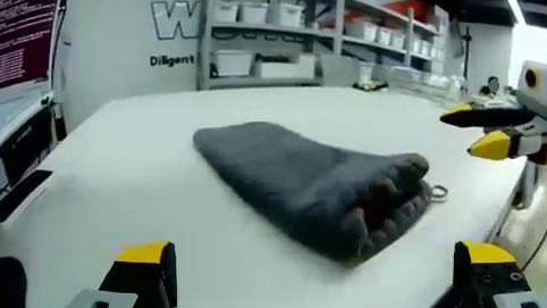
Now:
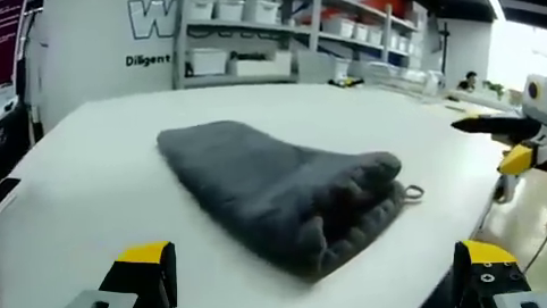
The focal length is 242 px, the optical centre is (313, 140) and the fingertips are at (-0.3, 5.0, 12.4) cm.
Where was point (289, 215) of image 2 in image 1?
[335, 206]
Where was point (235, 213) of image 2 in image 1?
[283, 205]
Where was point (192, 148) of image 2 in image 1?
[229, 146]
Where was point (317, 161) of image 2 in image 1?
[351, 161]
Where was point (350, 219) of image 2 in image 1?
[385, 212]
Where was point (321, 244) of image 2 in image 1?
[363, 232]
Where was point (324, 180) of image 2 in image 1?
[363, 177]
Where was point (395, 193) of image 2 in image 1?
[423, 192]
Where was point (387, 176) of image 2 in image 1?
[417, 176]
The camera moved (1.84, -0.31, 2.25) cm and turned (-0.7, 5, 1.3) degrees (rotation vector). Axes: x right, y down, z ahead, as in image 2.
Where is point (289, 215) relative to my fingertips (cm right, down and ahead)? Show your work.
In image 1: (335, 206)
Lens distortion: small
Without the rotation = (335, 206) rotated by (0.7, -5, -1.3) degrees = (315, 202)
Parallax in x = 315 - 289 = 26 px
Pixels from centre = 315 - 313 = 2 px
Depth = (focal length * move right - pixels from centre * move ahead) / parallax = (242 * 1.84 - 2 * 2.25) / 26 = (445.28 - 4.5) / 26 = 440.78 / 26 = 17.0 cm
Right of the camera ~ -1.7 cm
Down from the camera ~ 5.4 cm
From the fingertips = (right, down, depth) - fingertips = (-1.7, 5.4, 17.0) - (-0.3, 5.0, 12.4) = (-1.4, 0.4, 4.6) cm
If I closed now, would that point be between the fingertips? no
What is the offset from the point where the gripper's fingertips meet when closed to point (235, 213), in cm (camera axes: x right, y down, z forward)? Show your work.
In image 1: (283, 205)
Lens distortion: too large to triangulate
Estimated depth ~ 19.3 cm
Right of the camera ~ -6.7 cm
Down from the camera ~ 6.2 cm
From the fingertips = (right, down, depth) - fingertips = (-6.7, 6.2, 19.3) - (-0.3, 5.0, 12.4) = (-6.4, 1.2, 6.9) cm
If I closed now, would that point be between the fingertips? no
